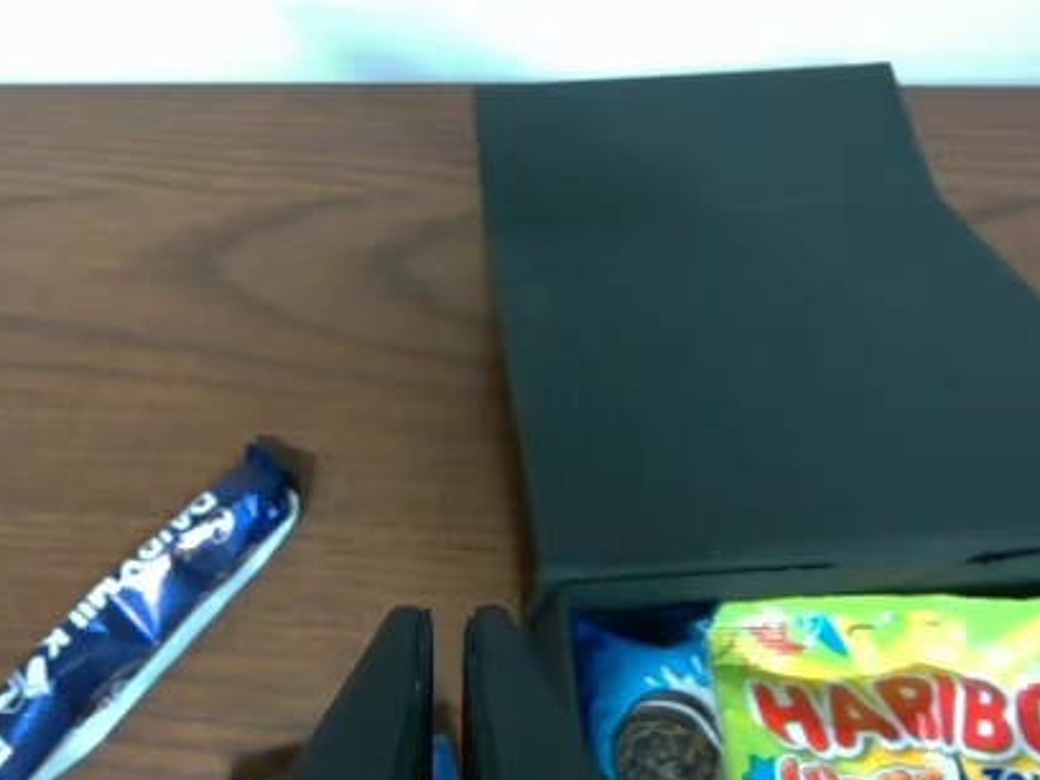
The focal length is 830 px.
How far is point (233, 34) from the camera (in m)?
0.402
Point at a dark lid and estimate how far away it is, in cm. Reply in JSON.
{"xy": [806, 391], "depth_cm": 26.4}
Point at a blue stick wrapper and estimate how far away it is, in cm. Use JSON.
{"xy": [75, 686], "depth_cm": 26.5}
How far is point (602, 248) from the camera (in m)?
0.335
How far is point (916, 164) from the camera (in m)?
0.369
